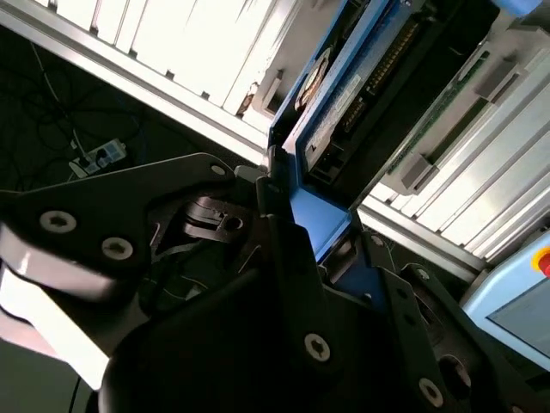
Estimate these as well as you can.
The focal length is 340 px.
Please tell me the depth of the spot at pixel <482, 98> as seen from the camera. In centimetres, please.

32.4 centimetres

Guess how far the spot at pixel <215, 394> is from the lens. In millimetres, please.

57 millimetres

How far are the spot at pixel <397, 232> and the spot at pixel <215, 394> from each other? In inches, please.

15.8 inches

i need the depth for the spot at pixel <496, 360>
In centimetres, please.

9.4 centimetres

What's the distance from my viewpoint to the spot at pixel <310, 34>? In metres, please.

0.310 metres

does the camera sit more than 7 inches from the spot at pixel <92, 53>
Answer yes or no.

yes

